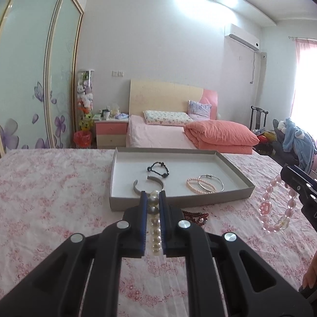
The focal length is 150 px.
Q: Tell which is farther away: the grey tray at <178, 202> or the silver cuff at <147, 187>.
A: the silver cuff
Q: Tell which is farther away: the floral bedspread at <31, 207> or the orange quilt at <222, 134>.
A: the orange quilt
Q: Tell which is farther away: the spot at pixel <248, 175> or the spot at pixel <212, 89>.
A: the spot at pixel <212, 89>
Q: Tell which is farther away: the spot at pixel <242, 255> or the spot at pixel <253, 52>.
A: the spot at pixel <253, 52>
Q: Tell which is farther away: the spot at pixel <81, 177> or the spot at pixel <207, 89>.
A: the spot at pixel <207, 89>
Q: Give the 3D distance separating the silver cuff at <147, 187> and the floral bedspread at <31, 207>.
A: ~25.5 cm
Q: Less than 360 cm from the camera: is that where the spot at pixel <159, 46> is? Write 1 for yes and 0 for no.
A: 1
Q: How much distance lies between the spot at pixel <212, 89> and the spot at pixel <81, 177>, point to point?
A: ~262.2 cm
